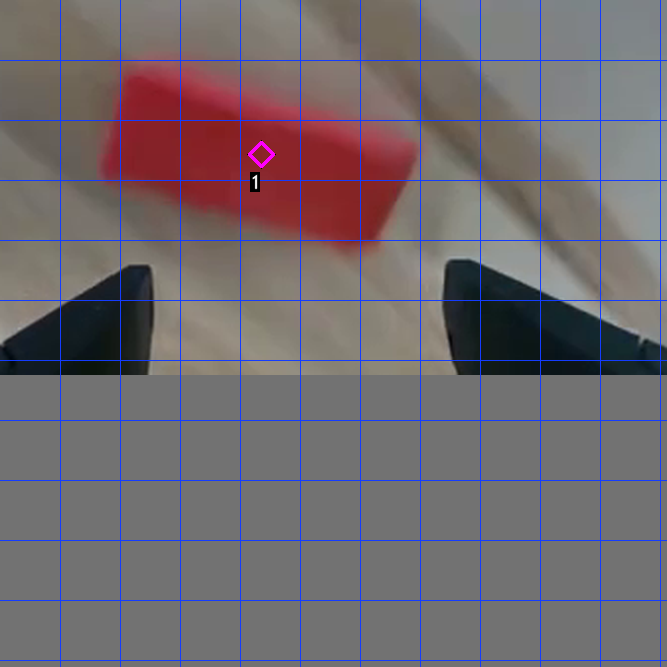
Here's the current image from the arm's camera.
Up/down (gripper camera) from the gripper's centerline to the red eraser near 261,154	up
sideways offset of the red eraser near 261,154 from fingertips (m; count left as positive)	0.007
